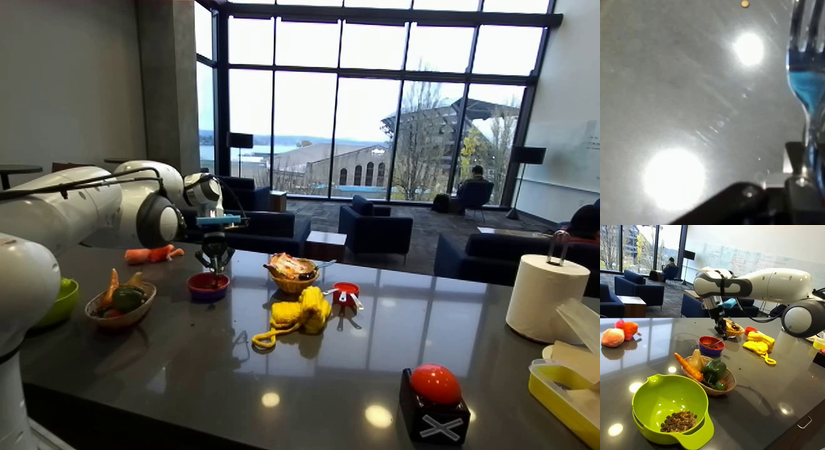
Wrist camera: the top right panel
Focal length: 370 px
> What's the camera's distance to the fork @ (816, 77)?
147 mm.
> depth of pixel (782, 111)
260 mm.
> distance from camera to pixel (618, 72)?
277 mm.
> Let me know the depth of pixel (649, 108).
268 mm.
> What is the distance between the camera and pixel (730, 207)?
109 mm.
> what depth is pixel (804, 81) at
148 mm.
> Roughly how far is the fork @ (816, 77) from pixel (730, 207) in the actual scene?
68 mm.
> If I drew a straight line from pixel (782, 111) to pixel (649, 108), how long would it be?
94 mm.
